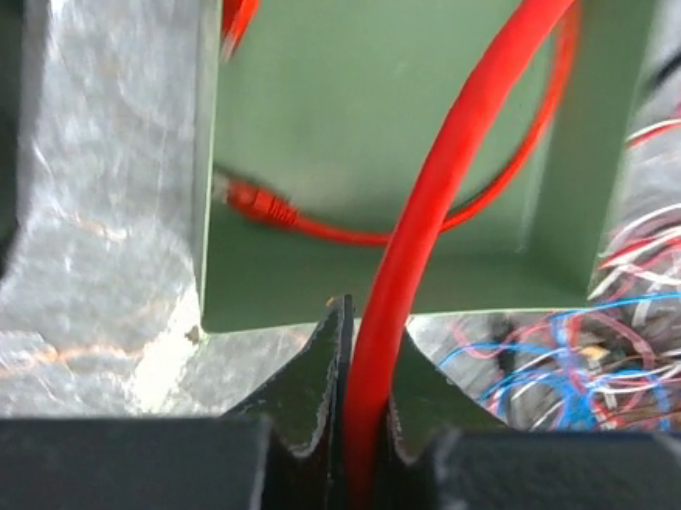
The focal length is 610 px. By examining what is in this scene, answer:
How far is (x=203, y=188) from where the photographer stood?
0.748 ft

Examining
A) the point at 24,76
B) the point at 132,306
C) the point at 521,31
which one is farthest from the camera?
the point at 132,306

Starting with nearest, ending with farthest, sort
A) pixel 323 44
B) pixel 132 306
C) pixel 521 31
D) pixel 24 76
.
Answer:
1. pixel 521 31
2. pixel 24 76
3. pixel 323 44
4. pixel 132 306

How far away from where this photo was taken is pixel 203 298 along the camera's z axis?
0.23 m

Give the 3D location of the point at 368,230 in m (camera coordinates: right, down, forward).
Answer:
(0.014, -0.013, 0.305)

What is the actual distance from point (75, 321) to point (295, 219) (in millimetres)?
110

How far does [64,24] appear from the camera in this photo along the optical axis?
23.3 centimetres

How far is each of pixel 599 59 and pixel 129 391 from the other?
27.7cm

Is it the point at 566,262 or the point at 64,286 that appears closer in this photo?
the point at 64,286

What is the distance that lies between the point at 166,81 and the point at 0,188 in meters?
0.07

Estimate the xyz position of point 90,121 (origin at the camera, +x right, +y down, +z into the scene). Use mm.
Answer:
(-101, -54, 249)

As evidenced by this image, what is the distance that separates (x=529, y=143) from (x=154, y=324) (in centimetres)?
20.7

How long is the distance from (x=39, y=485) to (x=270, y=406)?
0.165 feet

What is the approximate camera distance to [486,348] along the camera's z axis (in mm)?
362

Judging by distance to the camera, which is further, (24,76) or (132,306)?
(132,306)

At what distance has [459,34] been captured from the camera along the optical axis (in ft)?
0.91

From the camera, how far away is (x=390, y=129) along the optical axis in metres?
0.29

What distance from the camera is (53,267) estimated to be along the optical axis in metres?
0.27

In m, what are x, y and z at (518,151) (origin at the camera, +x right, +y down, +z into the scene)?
(0.093, -0.054, 0.311)

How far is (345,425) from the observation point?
74mm

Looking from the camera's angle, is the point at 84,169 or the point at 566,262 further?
the point at 566,262

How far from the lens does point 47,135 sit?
0.25m
